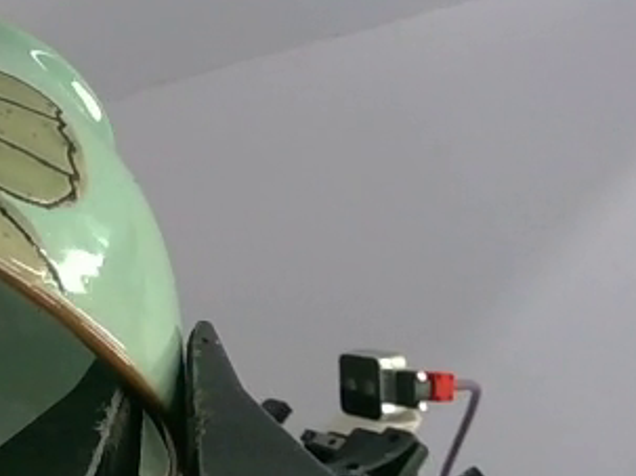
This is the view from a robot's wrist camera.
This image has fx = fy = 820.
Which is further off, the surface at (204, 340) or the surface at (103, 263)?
surface at (204, 340)
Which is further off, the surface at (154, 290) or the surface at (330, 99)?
surface at (330, 99)
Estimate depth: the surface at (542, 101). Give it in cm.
101.6
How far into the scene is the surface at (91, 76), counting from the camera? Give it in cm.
101.7
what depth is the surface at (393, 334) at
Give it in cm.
93.5
